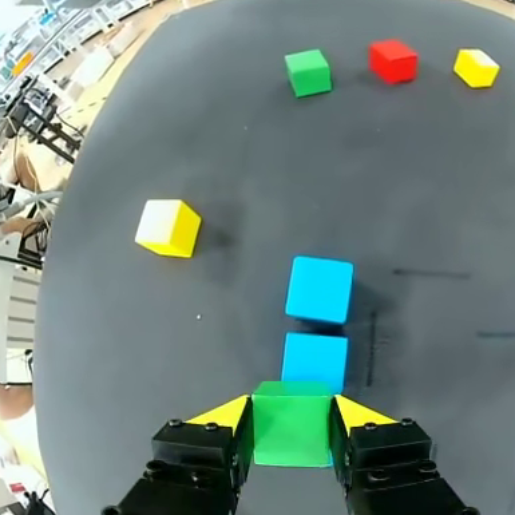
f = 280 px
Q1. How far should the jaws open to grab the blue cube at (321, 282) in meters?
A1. Approx. 0.030 m.

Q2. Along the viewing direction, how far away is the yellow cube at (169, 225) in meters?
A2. Approx. 0.157 m.

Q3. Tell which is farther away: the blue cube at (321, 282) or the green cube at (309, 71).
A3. The green cube.

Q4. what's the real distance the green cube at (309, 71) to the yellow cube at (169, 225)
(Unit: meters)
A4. Approx. 0.157 m.

